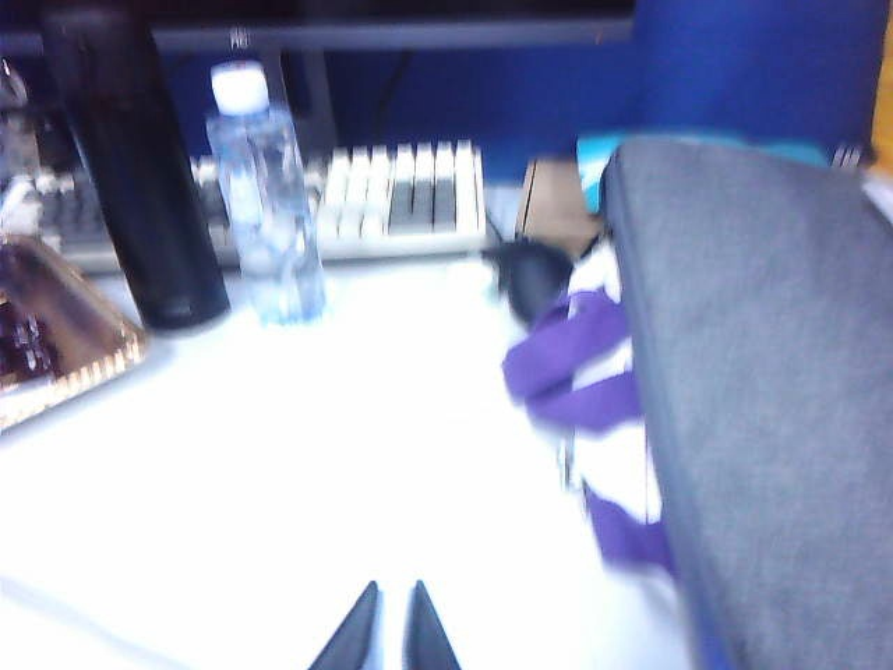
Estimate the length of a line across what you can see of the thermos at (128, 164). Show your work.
Physical span ≈ 6.0 cm
Edges: (93, 178), (183, 145)
Span in pixels = √((183 − 93)² + (178 − 145)²) = 96 px
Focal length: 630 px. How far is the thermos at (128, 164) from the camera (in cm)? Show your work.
Distance = focal length × physical span ÷ span in pixels = 630 × 6.0 ÷ 96 = 39.4 cm
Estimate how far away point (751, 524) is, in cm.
23.6
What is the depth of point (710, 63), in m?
0.614
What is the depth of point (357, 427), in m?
0.383
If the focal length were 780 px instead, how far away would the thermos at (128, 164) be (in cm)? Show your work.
Distance = focal length × physical span ÷ span in pixels = 780 × 6.0 ÷ 96 = 48.8 cm
